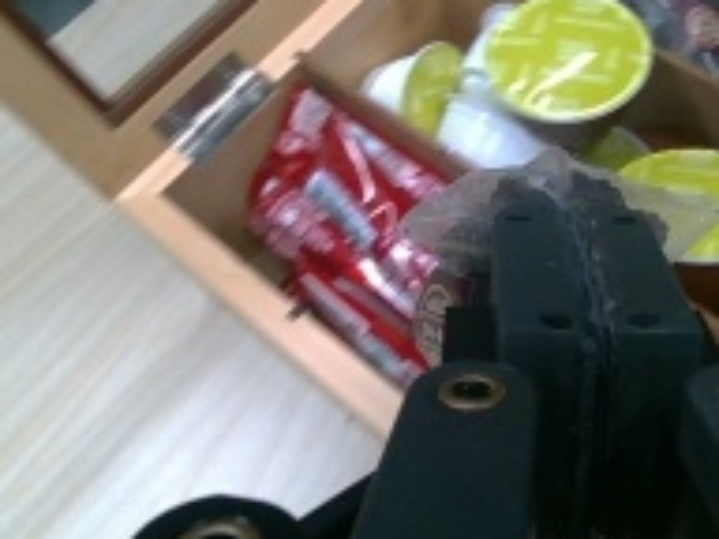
What is the distance between the camera and the red packets near (346, 215)?
A. 0.903 m
B. 0.476 m
C. 0.251 m
D. 1.713 m
-> C
Find the real distance, not the image one, between the red packets near (346, 215) and the spot at pixel (702, 286).
A. 0.066 m
B. 0.041 m
C. 0.025 m
D. 0.107 m
-> D
Need depth of the spot at pixel (702, 286) from the camera.
A. 0.317 m
B. 0.215 m
C. 0.145 m
-> B
Give me the depth of the spot at pixel (413, 80).
A. 0.195 m
B. 0.297 m
-> B
Depth of the spot at pixel (541, 24) from the viewer?
A. 0.257 m
B. 0.428 m
-> A
How far into the scene is the spot at pixel (365, 372), counting from the camera?
A. 0.234 m
B. 0.356 m
-> A
